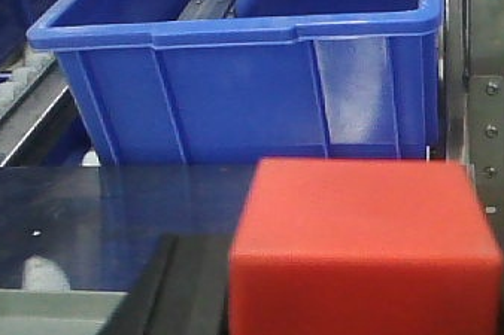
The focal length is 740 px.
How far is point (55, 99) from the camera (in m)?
0.806
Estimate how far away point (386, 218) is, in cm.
9.0
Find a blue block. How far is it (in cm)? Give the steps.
Location: (322, 69)
Edges: (40, 20), (441, 9)
Size in pixels = √((441 - 40)² + (20 - 9)²) = 401 px
Actual size ≈ 34.3 cm
Depth = focal length · actual size / size in pixels = 740 · 34.3 / 401 = 63.3 cm
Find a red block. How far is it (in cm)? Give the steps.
Location: (369, 262)
Edges: (230, 311), (497, 311)
Size in pixels = 497 - 230 = 267 px
Actual size ≈ 3.1 cm
Depth = focal length · actual size / size in pixels = 740 · 3.1 / 267 = 8.6 cm
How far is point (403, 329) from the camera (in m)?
0.086
